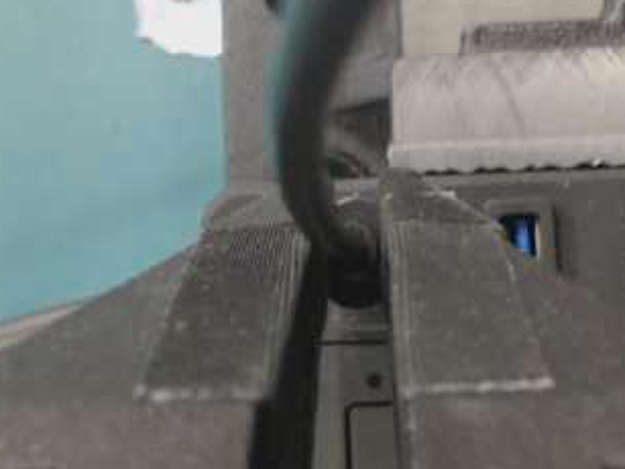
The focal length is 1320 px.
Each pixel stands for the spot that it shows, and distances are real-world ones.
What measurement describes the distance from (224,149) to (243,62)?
0.058ft

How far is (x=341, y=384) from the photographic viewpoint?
0.619 feet

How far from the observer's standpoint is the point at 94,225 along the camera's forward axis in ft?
0.805

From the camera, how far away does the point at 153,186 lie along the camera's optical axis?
245 millimetres

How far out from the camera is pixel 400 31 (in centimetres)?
21.3

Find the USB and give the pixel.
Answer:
[353,270]

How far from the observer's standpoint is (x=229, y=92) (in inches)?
9.27

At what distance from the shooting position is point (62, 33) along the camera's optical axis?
248mm

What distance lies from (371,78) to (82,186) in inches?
2.37

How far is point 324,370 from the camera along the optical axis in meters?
0.189

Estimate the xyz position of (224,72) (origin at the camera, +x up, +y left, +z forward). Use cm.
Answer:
(2.9, 1.6, 23.6)

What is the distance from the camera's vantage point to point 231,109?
0.235m

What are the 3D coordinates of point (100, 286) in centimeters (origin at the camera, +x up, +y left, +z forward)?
(-0.9, 3.9, 24.6)

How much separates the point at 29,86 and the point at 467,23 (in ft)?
0.282

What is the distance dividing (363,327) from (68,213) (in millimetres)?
80

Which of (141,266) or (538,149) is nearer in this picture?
(538,149)

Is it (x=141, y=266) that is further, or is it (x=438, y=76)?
(x=141, y=266)
